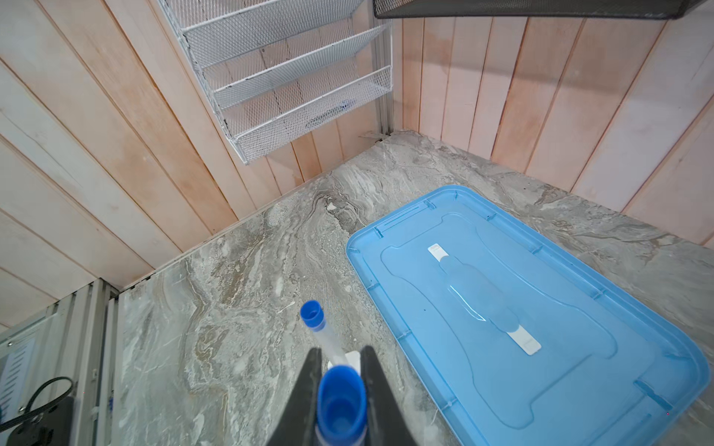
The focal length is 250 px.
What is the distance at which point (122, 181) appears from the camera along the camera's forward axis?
446 millimetres

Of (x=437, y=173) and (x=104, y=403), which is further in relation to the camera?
(x=437, y=173)

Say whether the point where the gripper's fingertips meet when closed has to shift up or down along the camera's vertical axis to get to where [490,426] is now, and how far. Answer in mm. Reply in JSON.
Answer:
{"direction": "down", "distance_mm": 135}

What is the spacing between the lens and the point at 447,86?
506mm

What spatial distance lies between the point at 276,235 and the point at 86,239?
34.4 centimetres

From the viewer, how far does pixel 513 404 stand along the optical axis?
0.243 metres

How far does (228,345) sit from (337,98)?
416 mm

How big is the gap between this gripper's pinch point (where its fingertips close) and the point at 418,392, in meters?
0.232

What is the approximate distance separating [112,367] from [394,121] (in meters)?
0.741

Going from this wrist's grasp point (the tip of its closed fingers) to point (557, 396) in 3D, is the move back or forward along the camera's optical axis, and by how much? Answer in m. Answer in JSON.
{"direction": "forward", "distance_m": 0.146}

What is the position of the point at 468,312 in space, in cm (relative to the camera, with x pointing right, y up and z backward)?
(16.0, -10.9, -30.8)

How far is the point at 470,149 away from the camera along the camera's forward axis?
1.719 ft

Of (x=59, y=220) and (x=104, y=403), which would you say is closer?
(x=104, y=403)

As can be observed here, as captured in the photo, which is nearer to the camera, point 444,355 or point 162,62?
point 444,355

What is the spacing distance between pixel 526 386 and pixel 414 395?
110 mm

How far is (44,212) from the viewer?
408mm

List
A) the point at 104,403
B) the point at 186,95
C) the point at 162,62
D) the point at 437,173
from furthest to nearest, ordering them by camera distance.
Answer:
the point at 437,173, the point at 186,95, the point at 162,62, the point at 104,403

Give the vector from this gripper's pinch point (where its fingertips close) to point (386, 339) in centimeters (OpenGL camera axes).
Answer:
(6.1, -9.2, -21.8)

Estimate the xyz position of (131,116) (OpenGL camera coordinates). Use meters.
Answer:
(-0.344, 0.158, -0.411)

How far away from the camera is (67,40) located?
33.8 centimetres

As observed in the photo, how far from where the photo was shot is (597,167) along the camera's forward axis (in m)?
0.365

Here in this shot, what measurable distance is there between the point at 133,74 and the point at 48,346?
44.0 cm

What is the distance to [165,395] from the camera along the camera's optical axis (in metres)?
0.320

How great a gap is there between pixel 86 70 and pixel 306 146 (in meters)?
0.385

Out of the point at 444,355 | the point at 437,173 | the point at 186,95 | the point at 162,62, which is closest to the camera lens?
the point at 444,355

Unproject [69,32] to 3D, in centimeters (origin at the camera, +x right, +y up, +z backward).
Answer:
(-36.5, 23.7, -33.6)

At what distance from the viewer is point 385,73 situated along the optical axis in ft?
1.540
